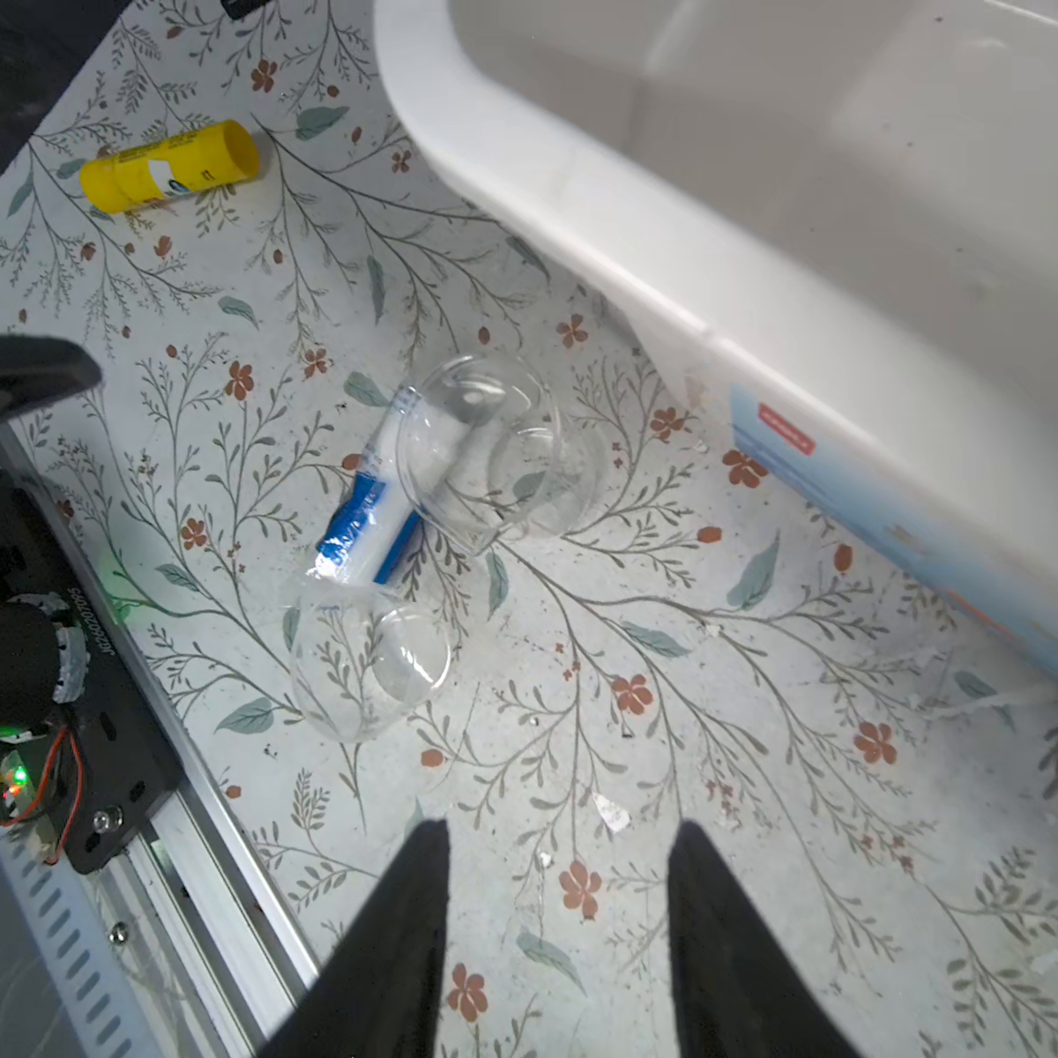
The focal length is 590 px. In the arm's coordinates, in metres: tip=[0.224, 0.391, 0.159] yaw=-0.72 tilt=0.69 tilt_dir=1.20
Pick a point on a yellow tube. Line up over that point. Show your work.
Yellow tube: pixel (204, 160)
Where the gripper would land: (654, 719)
Gap right in the picture ≈ -0.220 m
Gap up in the picture ≈ 0.255 m
Picture right, in the arm's axes = (cos(yaw), sin(yaw)) = (cos(-0.72), sin(-0.72)) = (0.752, -0.659)
Picture up, in the arm's axes = (-sin(yaw), cos(yaw)) = (0.659, 0.752)
Move = gap right · picture right + gap up · picture up = -0.220 · (0.752, -0.659) + 0.255 · (0.659, 0.752) = (0.003, 0.337) m
Target = tip + move = (0.224, 0.391) + (0.003, 0.337) = (0.227, 0.728) m
Distance to move = √(0.003² + 0.337²) = 0.337 m
Already lined up (within 0.02 m)? 0.337 ≥ 0.02, so no
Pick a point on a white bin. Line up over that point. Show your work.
White bin: pixel (1026, 258)
Where the gripper would land: (654, 719)
Gap right in the picture ≈ 0.139 m
Gap up in the picture ≈ 0.155 m
Picture right, in the arm's axes = (cos(yaw), sin(yaw)) = (cos(-0.72), sin(-0.72)) = (0.752, -0.659)
Picture up, in the arm's axes = (-sin(yaw), cos(yaw)) = (0.659, 0.752)
Move = gap right · picture right + gap up · picture up = 0.139 · (0.752, -0.659) + 0.155 · (0.659, 0.752) = (0.207, 0.025) m
Target = tip + move = (0.224, 0.391) + (0.207, 0.025) = (0.431, 0.416) m
Distance to move = √(0.207² + 0.025²) = 0.209 m
Already lined up (within 0.02 m)? 0.209 ≥ 0.02, so no
